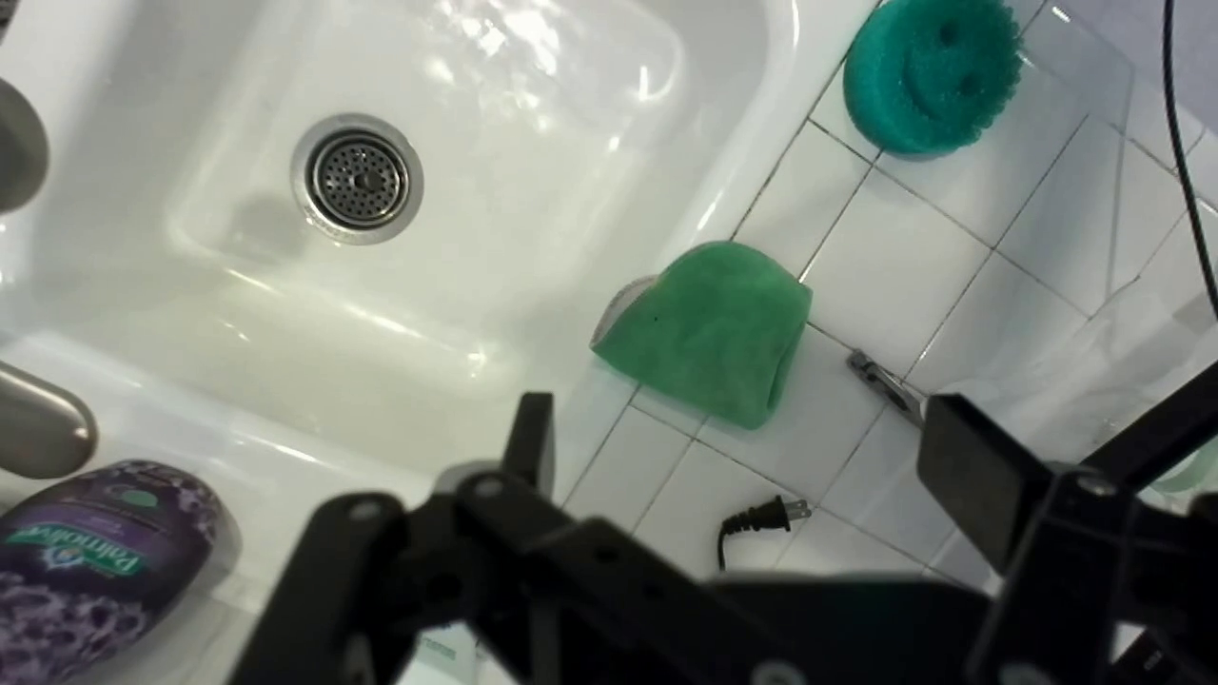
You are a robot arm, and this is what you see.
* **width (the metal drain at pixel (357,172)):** 110 millimetres
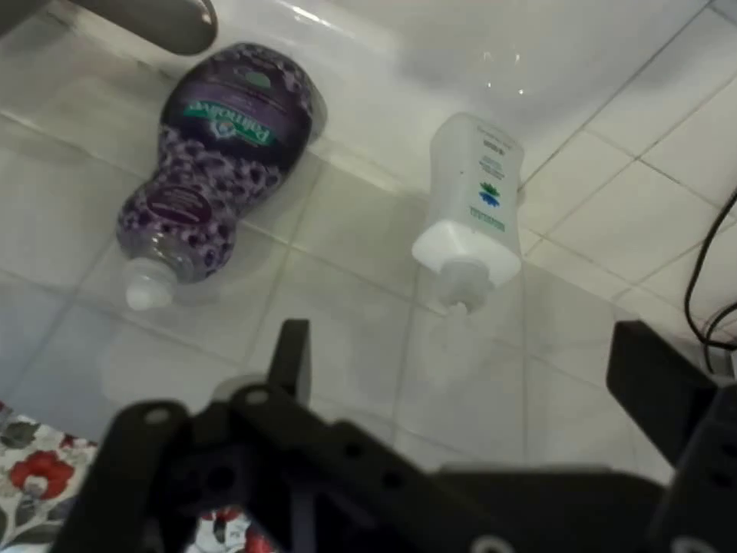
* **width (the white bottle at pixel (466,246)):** 62 millimetres
